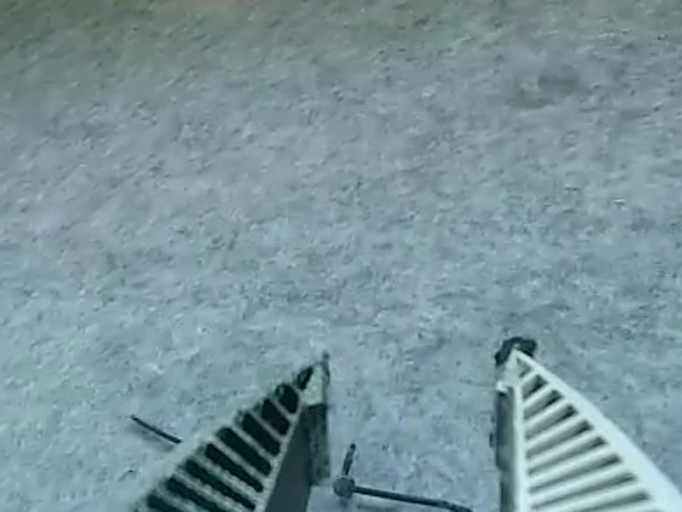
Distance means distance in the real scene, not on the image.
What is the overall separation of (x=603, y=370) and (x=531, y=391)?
0.089 metres

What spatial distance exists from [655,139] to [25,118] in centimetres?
28.2

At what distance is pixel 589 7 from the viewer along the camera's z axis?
0.966ft

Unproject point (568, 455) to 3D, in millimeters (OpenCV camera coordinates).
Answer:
(30, 27, 104)

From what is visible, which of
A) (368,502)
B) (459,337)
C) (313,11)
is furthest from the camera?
(313,11)

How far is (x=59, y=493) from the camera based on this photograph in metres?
0.235

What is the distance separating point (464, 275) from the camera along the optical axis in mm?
236

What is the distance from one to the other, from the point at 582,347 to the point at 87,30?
0.313 metres

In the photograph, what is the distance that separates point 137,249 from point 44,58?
0.554ft

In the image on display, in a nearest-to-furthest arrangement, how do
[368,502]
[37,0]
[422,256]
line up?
[368,502] → [422,256] → [37,0]

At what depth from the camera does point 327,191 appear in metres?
0.278

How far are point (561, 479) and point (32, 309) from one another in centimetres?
23.7

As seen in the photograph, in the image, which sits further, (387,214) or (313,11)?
(313,11)

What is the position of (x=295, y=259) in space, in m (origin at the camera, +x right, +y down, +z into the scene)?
(-0.015, 0.001, 0.263)

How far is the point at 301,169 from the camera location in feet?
0.953

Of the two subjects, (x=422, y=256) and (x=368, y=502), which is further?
(x=422, y=256)

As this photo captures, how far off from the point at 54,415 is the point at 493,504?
0.145m

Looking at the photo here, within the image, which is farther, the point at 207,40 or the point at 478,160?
the point at 207,40

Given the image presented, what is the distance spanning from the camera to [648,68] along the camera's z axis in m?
0.265

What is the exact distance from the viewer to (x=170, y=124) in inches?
13.18

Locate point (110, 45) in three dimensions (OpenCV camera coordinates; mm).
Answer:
(-114, -104, 392)

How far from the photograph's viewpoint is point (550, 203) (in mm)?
243

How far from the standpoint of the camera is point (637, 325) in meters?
0.208
